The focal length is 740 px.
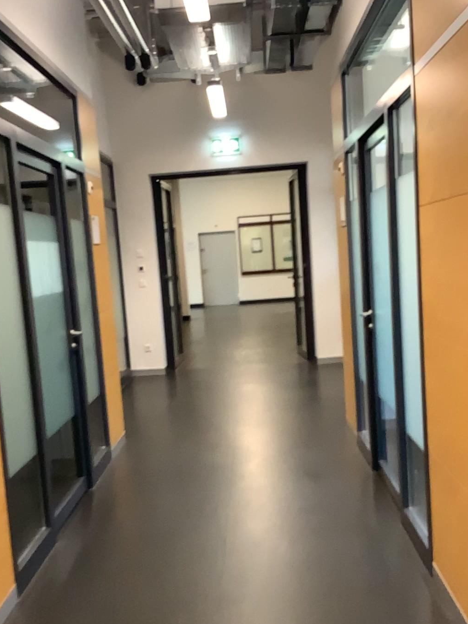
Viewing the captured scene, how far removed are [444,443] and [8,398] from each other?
1.97 m

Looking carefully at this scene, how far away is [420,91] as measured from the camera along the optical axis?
274 cm

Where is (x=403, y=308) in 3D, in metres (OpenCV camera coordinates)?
(0.79, -0.01, 3.49)

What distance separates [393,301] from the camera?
3641 millimetres

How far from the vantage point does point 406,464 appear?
403 cm

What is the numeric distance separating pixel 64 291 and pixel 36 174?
2.75 ft

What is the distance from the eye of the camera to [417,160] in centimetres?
301

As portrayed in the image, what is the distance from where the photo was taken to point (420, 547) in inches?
135

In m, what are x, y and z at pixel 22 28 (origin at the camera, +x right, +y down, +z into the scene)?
(-1.09, -1.47, 3.91)

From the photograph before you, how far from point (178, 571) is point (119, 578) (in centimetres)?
27

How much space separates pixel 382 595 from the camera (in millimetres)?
2996

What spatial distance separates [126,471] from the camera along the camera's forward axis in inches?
193

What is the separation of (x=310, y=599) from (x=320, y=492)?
135 cm

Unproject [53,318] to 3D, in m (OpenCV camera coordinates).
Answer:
(-1.08, 0.04, 4.45)

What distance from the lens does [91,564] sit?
138 inches

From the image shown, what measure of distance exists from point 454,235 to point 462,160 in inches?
10.3

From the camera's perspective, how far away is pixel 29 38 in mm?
4000
